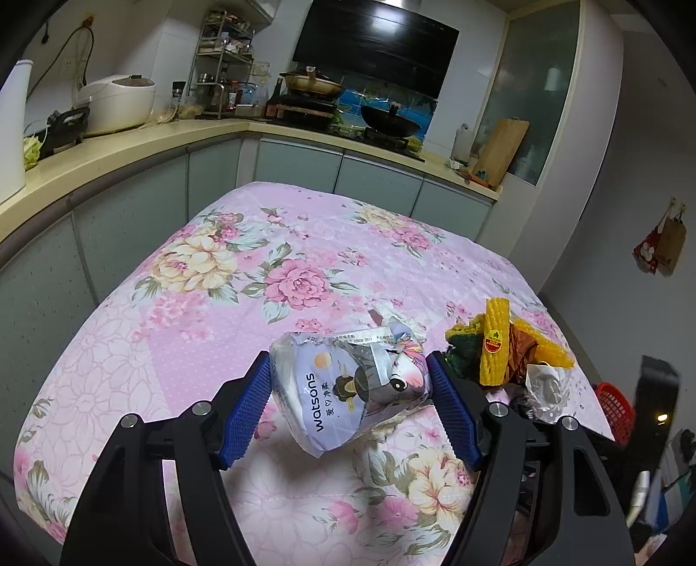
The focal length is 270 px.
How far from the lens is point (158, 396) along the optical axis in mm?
146

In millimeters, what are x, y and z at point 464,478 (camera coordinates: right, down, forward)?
(90, 146, 154)

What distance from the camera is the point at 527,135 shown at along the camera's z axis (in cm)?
87.9

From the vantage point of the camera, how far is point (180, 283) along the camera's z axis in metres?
0.24

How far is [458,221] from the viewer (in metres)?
1.18

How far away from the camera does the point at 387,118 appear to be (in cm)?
102.9

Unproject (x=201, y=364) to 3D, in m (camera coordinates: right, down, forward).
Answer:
(-0.114, 0.059, 0.182)

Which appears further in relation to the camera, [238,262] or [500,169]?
[500,169]

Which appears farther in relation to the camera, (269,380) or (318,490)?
(318,490)

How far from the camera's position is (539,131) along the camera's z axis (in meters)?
0.79

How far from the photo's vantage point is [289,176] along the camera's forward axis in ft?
3.49

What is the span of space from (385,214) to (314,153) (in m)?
0.66

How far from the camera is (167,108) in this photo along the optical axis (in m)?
0.71

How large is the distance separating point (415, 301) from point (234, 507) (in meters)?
0.29

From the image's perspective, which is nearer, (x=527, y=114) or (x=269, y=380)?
(x=269, y=380)

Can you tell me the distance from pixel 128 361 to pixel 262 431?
0.12m

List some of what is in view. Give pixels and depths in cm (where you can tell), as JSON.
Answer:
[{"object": "cutting board", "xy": [500, 153], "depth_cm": 103.5}, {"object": "worktop", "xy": [131, 148]}, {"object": "rice cooker", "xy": [114, 103]}, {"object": "wok", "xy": [390, 123], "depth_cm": 107.0}]

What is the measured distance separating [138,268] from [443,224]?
3.988ft
